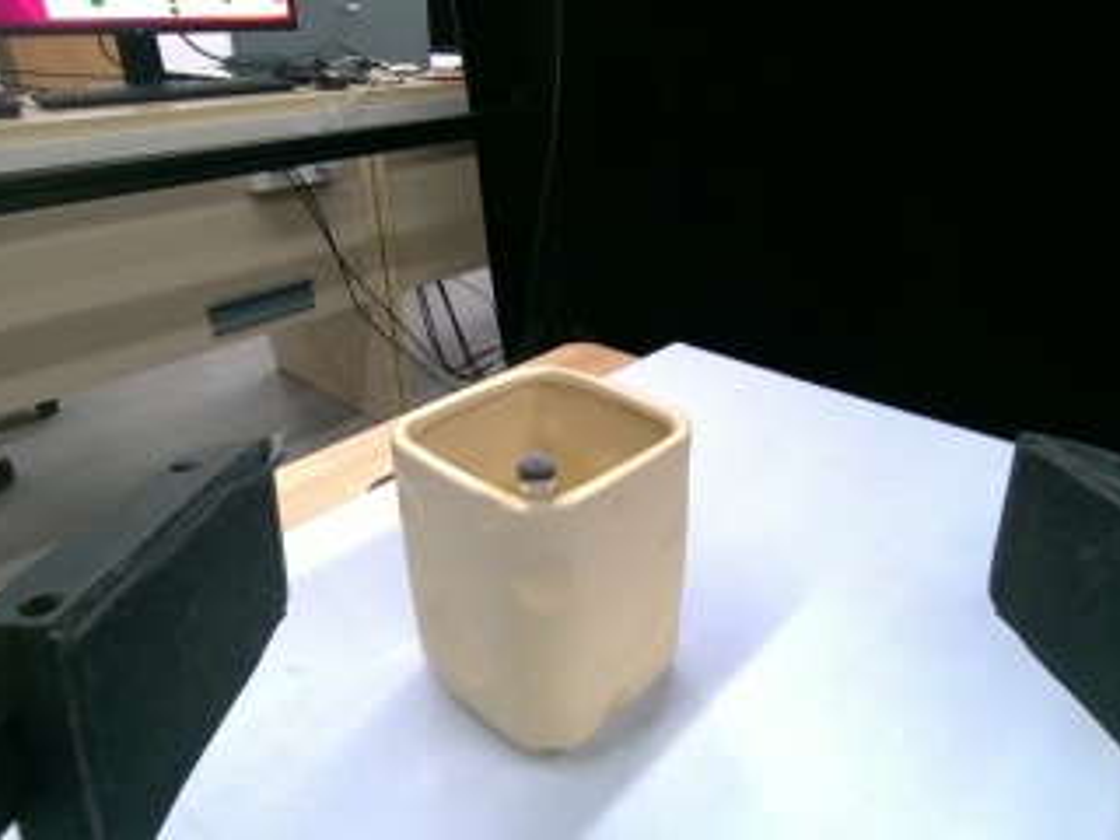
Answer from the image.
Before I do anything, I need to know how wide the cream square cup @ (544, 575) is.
3.8 inches
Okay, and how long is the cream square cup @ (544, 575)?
5.3 inches
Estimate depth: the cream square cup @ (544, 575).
8.7 inches
